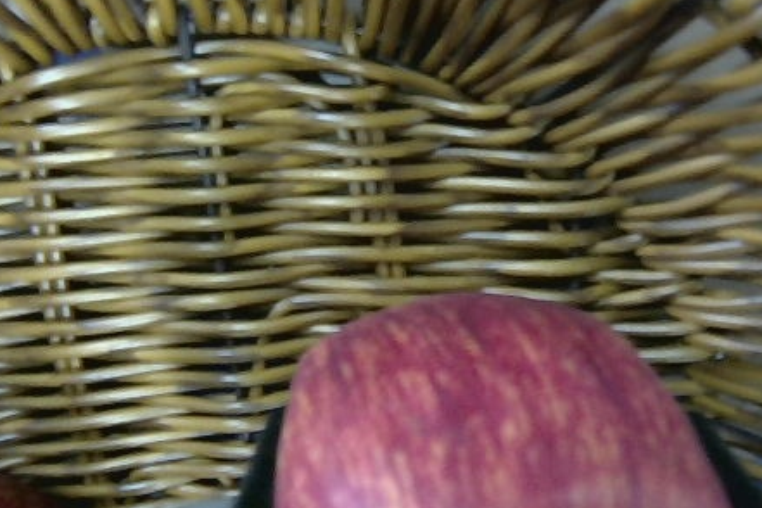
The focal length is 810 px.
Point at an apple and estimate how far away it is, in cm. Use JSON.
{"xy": [484, 448], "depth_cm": 10.2}
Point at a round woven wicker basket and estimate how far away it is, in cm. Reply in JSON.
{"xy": [235, 63], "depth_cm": 15.5}
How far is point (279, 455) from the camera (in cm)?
11.8
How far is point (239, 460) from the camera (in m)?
0.173
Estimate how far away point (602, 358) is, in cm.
11.6
